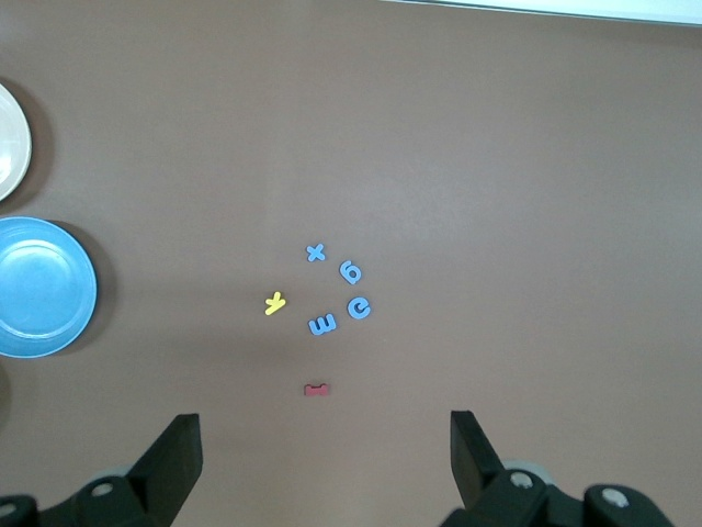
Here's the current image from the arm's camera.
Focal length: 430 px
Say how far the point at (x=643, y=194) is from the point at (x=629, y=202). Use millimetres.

Straight line: 25 millimetres.

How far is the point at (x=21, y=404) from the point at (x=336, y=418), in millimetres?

468 millimetres or so.

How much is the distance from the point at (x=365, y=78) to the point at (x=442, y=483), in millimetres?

I'd say 623 millimetres.

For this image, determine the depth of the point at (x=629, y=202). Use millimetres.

Estimated at 639 millimetres.

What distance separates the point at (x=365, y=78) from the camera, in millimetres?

About 613 millimetres.

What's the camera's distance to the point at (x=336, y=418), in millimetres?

643 millimetres or so.

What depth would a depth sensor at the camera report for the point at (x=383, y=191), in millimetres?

624 millimetres.

